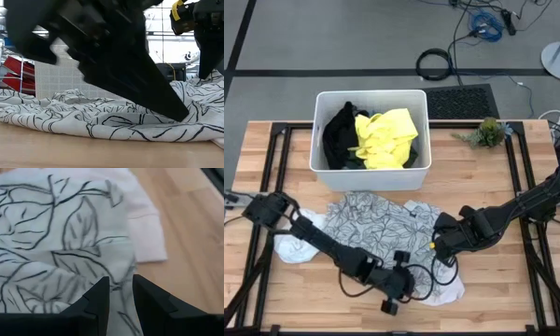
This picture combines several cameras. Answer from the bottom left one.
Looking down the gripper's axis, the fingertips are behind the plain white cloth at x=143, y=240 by 39 mm.
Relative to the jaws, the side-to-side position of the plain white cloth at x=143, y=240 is 23 mm right.
